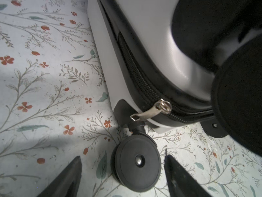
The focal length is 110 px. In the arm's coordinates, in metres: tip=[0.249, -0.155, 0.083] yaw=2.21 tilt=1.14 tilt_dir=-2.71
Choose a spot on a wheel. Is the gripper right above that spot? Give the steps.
Wheel: at (135, 166)
Spot straight below the gripper: (99, 170)
Offset right in the picture ≈ 0.030 m
Offset up in the picture ≈ 0.002 m
Picture right, in the arm's axes = (cos(yaw), sin(yaw)) = (cos(2.21), sin(2.21)) = (-0.597, 0.803)
Picture up, in the arm's axes = (-sin(yaw), cos(yaw)) = (-0.803, -0.597)
Move = offset right × picture right + offset up × picture up = 0.030 × (-0.597, 0.803) + 0.002 × (-0.803, -0.597) = (-0.020, 0.023) m
Goal = tip + move = (0.249, -0.155) + (-0.020, 0.023) = (0.229, -0.132) m
Distance to move = √((-0.020)² + 0.023²) = 0.030 m
Lined up (within 0.02 m)? 0.030 ≥ 0.02, so no
